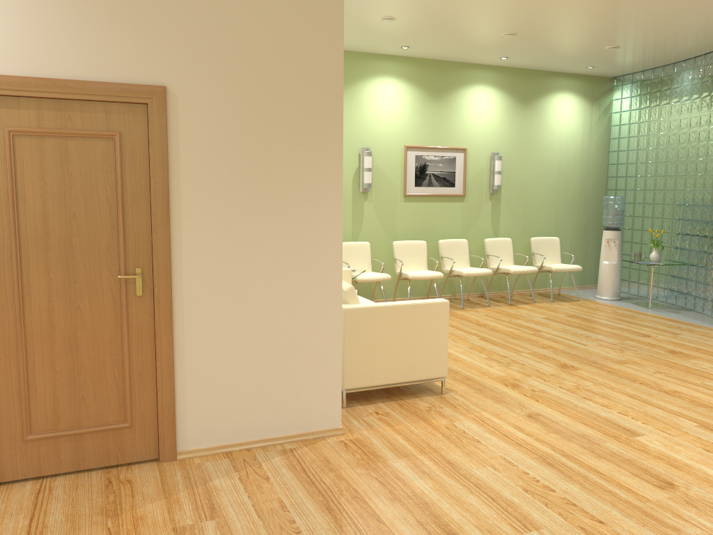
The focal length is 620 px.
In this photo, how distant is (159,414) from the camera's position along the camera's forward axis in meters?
3.53

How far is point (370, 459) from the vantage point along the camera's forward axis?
11.9 feet

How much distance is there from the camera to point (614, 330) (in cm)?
706

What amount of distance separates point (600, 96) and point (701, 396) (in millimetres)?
6195

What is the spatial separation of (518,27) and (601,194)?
407cm

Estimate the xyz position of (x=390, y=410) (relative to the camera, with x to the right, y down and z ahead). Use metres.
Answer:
(0.24, 1.03, 4.44)

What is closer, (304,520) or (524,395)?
(304,520)

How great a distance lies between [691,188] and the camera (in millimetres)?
8276

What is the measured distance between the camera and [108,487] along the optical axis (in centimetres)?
326

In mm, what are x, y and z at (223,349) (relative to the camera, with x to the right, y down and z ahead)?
(-783, 483, 3644)

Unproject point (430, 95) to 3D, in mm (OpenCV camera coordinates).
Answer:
(1022, -2376, 8514)

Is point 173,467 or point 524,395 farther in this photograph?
point 524,395

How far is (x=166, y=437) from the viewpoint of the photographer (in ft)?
11.7

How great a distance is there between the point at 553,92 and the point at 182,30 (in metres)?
7.27

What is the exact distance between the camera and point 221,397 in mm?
3673

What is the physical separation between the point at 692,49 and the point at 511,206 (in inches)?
119

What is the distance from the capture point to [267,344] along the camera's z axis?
147 inches

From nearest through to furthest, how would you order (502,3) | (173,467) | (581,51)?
(173,467), (502,3), (581,51)

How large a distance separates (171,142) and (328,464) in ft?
6.63

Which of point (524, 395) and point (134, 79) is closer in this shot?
point (134, 79)

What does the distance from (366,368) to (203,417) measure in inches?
51.5

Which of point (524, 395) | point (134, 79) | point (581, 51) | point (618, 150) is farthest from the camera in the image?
point (618, 150)

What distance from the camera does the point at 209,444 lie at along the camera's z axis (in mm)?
3680
